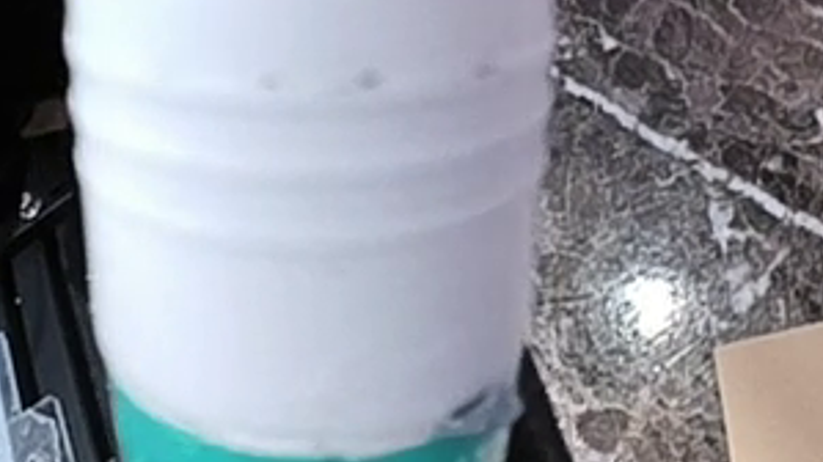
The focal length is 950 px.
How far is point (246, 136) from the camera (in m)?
0.04
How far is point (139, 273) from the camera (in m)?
0.05
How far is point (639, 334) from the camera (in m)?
0.30
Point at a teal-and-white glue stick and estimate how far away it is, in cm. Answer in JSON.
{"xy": [312, 92], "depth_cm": 4.0}
